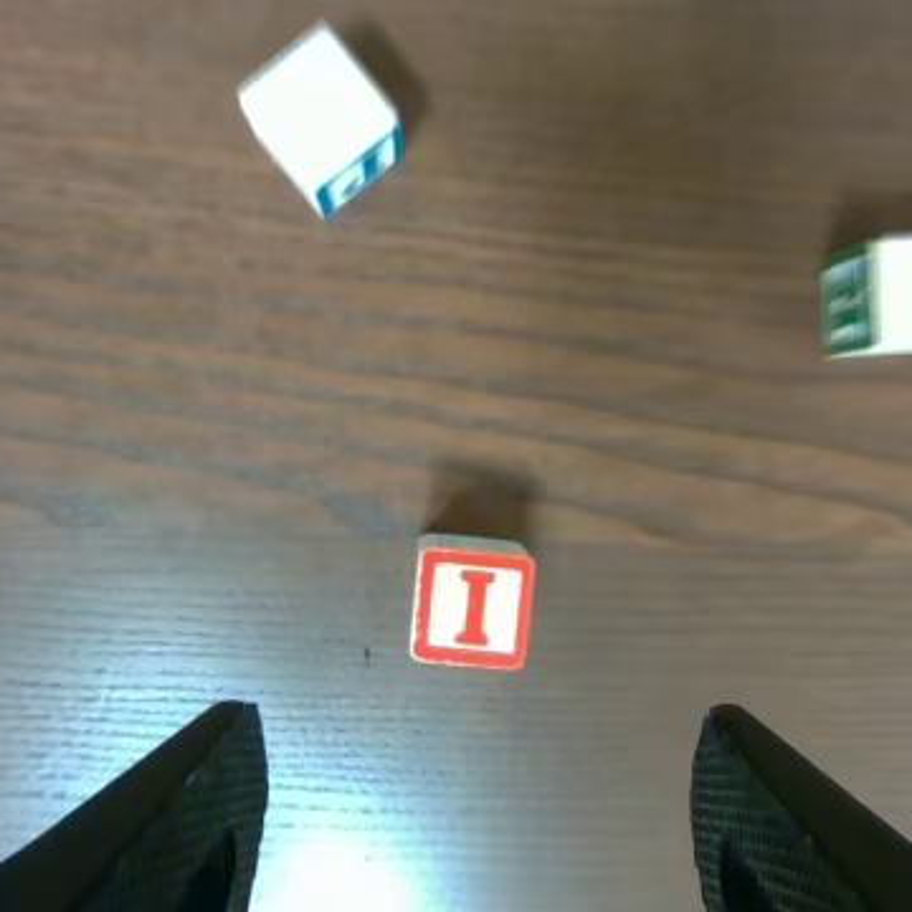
To close the sideways distance to the green-lettered cube seen at x=908, y=302, should the arm shift left or right as seen by the wrist camera?
=> right
If the green-lettered cube seen at x=908, y=302 slid a bit rightward in the camera's view, would the room between it and the gripper become smaller or larger?
=> larger
